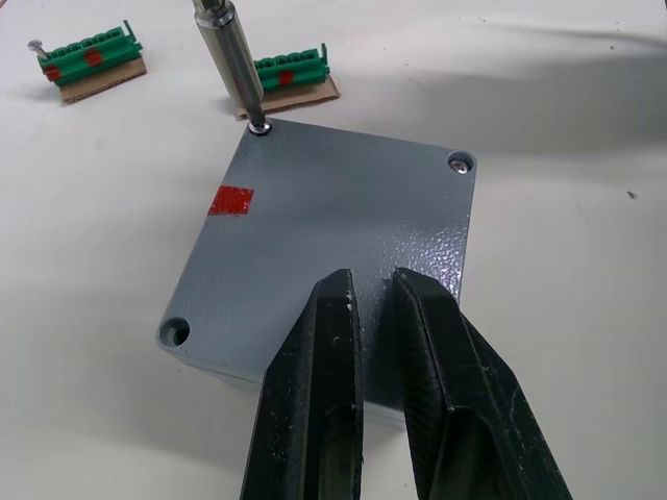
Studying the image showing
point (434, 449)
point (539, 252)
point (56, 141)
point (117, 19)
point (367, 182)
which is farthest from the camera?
point (117, 19)

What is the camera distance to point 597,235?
176 millimetres

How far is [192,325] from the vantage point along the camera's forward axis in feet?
0.327

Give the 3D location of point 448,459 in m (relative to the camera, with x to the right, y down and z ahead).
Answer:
(0.017, 0.033, 0.063)

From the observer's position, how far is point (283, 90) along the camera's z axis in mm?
210

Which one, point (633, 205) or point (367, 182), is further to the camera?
point (633, 205)

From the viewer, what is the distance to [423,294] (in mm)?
82

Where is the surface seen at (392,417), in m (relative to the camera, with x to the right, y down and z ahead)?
(0.012, 0.038, 0.090)

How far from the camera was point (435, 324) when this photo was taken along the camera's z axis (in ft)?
0.237

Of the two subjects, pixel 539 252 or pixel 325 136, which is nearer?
pixel 325 136

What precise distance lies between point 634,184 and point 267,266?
0.589ft

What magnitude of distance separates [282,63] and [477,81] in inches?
4.13

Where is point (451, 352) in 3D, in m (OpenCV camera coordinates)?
(0.019, 0.017, 0.067)

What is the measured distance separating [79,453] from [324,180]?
0.419ft

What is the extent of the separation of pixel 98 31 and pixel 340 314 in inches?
10.53

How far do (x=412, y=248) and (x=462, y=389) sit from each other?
0.049 meters

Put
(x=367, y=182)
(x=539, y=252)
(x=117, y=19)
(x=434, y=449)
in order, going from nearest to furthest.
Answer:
(x=434, y=449) → (x=367, y=182) → (x=539, y=252) → (x=117, y=19)

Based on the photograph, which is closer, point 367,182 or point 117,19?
point 367,182

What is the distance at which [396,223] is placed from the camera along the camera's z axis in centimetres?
10.9

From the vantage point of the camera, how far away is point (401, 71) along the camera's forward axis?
0.735 feet

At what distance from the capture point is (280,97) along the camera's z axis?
0.209m

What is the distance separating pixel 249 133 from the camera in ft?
0.409

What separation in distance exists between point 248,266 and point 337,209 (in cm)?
2.8
